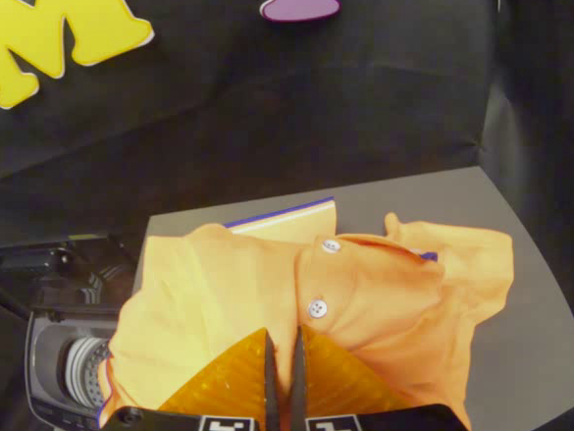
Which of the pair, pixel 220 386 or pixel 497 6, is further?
pixel 497 6

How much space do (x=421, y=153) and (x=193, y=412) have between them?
0.757 meters

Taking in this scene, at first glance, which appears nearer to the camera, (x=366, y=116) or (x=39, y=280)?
(x=39, y=280)

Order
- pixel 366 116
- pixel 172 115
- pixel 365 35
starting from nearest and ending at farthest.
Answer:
1. pixel 365 35
2. pixel 172 115
3. pixel 366 116

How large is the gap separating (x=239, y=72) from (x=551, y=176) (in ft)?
1.964

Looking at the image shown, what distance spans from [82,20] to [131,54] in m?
0.127

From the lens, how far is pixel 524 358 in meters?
0.169

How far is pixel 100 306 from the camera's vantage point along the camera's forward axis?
0.446 meters

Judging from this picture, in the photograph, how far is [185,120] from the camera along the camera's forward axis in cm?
59.0

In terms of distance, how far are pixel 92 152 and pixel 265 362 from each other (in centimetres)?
67.1

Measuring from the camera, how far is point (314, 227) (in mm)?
255

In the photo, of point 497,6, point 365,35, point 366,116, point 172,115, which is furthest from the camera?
point 366,116

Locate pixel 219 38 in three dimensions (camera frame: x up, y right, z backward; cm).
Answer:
(34.7, -11.7, -45.4)

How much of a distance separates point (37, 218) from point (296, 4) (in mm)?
911

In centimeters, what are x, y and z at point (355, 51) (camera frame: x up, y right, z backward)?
(36.4, 13.4, -52.6)

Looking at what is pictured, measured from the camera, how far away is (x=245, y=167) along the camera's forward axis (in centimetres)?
74.3

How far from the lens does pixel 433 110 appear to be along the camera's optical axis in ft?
1.892

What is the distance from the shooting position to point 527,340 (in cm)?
17.9

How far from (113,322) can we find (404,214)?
505 mm

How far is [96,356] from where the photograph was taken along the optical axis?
0.513 meters

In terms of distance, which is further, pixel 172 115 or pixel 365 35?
pixel 172 115

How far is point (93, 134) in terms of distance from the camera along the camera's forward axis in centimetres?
54.8

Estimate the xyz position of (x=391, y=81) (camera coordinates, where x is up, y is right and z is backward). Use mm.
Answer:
(312, 216, -569)
